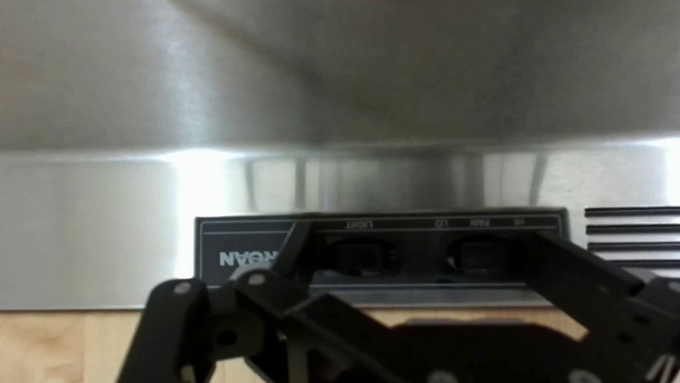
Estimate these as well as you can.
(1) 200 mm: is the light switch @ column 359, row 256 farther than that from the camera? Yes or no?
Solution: no
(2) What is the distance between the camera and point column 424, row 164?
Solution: 155 mm
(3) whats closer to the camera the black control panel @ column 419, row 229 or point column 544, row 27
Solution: point column 544, row 27
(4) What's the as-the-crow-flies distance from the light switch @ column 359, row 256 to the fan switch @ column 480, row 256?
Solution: 45 mm
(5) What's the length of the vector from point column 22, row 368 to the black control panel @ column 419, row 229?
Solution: 172 mm
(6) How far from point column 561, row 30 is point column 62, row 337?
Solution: 209 mm
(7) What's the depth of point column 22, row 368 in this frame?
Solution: 167 mm
